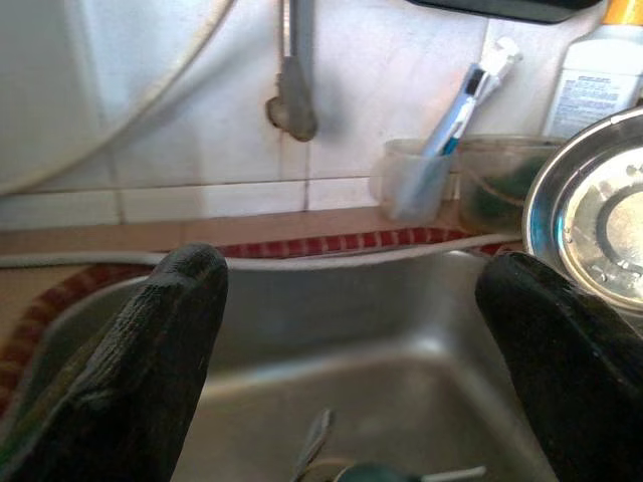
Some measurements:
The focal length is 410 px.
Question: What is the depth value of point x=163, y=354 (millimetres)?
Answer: 66 mm

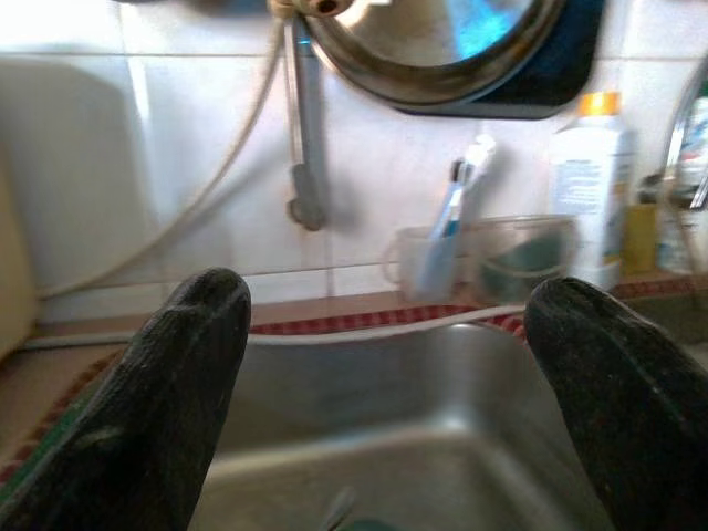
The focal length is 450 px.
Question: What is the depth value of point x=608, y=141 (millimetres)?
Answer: 465 mm

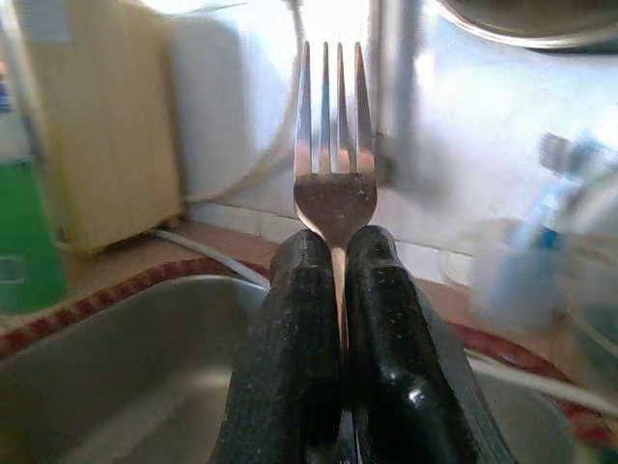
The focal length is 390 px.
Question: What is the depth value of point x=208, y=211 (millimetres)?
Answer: 540 mm

